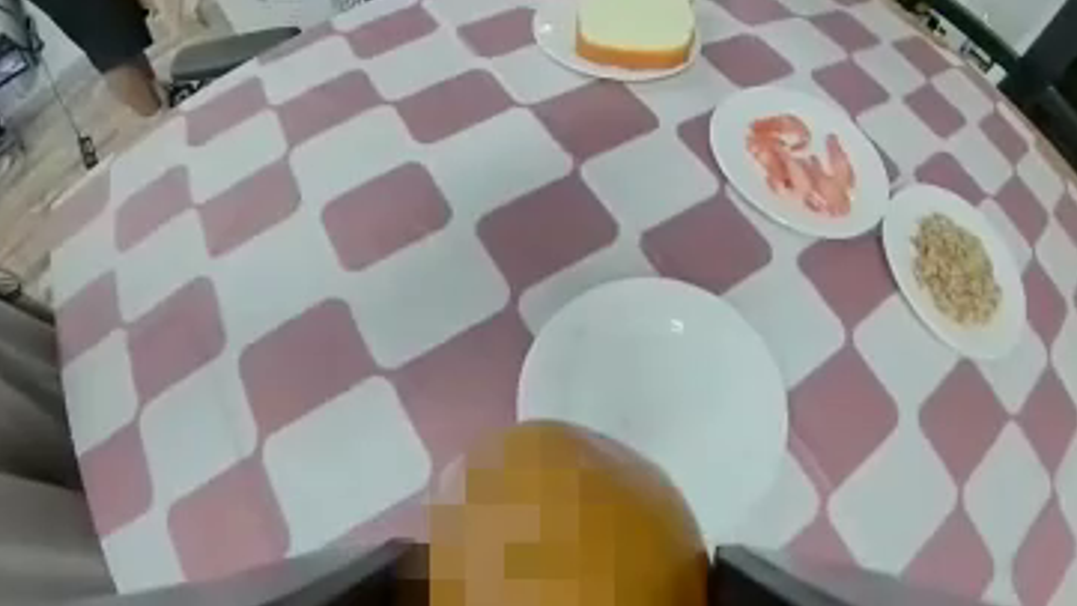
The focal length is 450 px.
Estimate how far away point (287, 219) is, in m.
0.296
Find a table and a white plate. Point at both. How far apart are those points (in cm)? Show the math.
Table: at (332, 222), depth ≈ 29.6 cm
White plate: at (657, 359), depth ≈ 26.1 cm
Offset in the image plane ≈ 23.8 cm
Depth offset = 29.6 − 26.1 = 3.5 cm
Straight-line distance = √(offset in the image plane² + depth offset²) = √(23.8² + 3.5²) = 24.1 cm
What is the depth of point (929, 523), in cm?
22.7
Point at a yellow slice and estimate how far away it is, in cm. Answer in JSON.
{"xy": [633, 22], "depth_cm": 33.4}
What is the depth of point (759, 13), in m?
0.398
